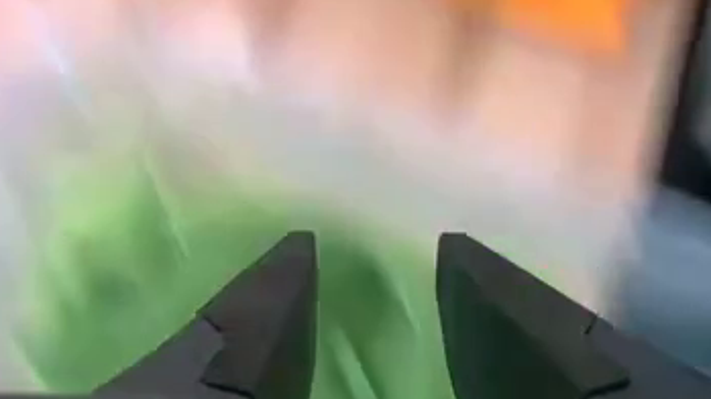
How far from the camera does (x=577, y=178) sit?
1.163ft

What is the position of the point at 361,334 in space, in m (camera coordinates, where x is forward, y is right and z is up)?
(0.309, 0.002, -0.062)

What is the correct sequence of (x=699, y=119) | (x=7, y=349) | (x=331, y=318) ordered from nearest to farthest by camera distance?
(x=7, y=349), (x=331, y=318), (x=699, y=119)

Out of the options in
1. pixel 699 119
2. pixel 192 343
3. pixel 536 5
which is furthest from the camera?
pixel 699 119

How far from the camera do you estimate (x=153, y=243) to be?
0.281 m

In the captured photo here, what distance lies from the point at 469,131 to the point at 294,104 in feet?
0.299

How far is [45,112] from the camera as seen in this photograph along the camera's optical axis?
0.880 ft

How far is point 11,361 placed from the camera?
261mm

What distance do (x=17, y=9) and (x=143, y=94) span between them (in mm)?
63

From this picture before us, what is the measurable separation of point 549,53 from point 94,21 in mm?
230

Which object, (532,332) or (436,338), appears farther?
(436,338)

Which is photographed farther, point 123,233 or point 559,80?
point 559,80

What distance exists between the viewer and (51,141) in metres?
0.269

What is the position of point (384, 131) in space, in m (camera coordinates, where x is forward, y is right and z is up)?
(0.319, 0.013, 0.033)

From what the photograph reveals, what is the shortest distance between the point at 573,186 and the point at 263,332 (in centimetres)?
30.9

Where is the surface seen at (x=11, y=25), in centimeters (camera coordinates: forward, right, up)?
(26.5, -14.5, 7.3)

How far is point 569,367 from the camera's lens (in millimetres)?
66

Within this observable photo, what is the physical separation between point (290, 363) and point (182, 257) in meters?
0.221

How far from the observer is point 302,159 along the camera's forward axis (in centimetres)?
30.4

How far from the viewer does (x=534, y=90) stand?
0.348 metres

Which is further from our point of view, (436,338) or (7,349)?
(436,338)

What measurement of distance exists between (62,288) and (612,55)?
303 mm

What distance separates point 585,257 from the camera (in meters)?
0.353
